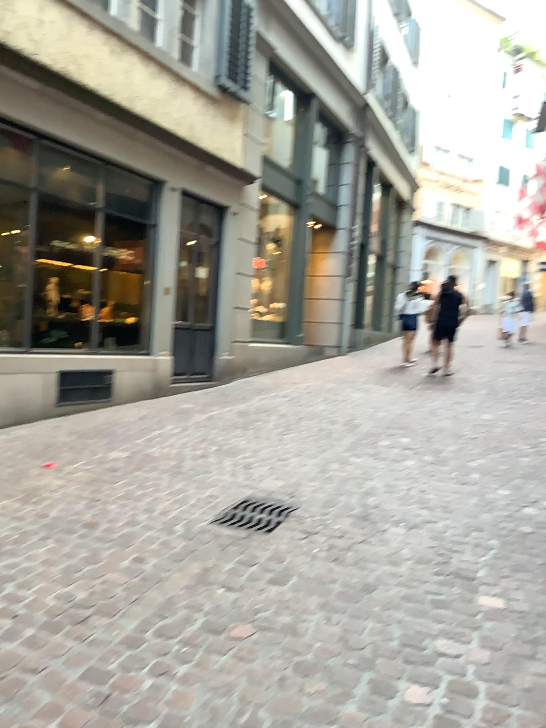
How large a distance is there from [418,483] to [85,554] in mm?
2242

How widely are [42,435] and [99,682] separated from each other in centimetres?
323

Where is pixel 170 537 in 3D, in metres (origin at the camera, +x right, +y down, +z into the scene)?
(-0.52, 0.93, 3.12)

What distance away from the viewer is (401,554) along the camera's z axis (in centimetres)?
298

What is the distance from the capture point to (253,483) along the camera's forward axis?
4.02 meters

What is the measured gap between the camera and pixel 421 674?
80.7 inches

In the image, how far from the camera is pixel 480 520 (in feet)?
11.5

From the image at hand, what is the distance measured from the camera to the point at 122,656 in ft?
6.94

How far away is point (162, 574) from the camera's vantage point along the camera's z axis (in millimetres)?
2717

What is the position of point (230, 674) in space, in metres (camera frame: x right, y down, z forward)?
(-0.14, 1.06, 2.03)

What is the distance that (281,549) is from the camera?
119 inches

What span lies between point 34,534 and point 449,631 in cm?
202

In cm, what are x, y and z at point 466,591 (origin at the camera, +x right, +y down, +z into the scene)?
(85, 102, 264)

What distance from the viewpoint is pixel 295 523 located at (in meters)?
3.35

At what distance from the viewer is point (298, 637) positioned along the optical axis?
2.25 m
